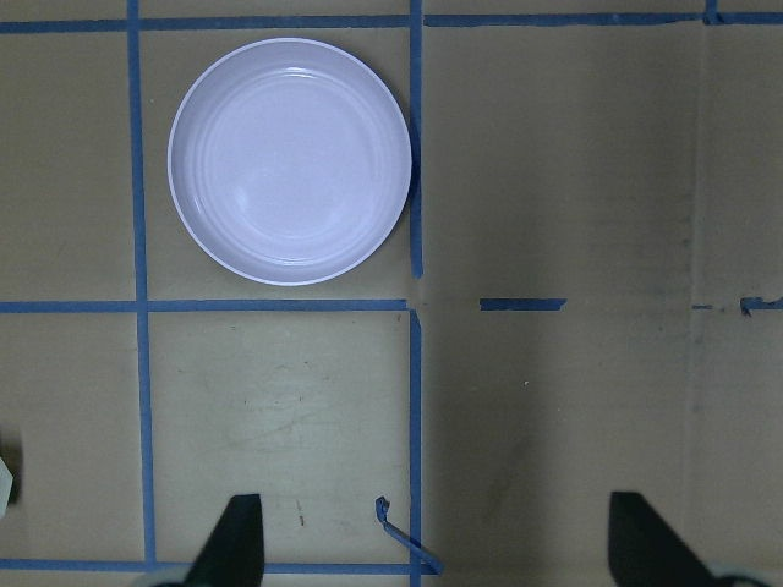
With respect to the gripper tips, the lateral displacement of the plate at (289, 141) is 10 cm to the left.
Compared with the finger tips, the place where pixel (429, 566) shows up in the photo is lower.
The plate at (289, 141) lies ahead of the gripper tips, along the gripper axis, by 34 cm.
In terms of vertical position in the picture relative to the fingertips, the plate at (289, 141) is further up.
